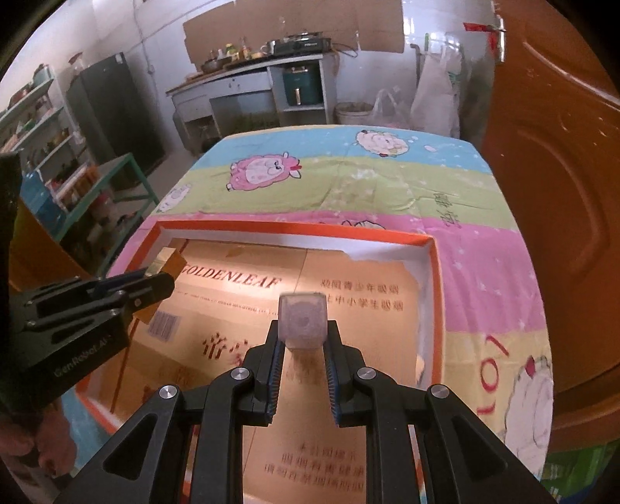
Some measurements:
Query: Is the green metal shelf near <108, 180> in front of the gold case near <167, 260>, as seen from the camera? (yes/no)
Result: no
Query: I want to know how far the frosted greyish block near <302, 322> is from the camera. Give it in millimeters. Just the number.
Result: 106
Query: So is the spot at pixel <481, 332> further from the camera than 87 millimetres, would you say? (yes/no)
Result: yes
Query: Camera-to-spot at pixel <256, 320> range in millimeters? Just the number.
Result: 186
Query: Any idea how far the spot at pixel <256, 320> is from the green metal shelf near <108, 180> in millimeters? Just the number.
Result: 1448
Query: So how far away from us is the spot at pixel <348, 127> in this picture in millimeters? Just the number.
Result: 398
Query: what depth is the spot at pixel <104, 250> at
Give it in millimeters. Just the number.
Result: 1200
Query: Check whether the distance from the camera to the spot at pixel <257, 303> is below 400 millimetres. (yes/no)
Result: yes
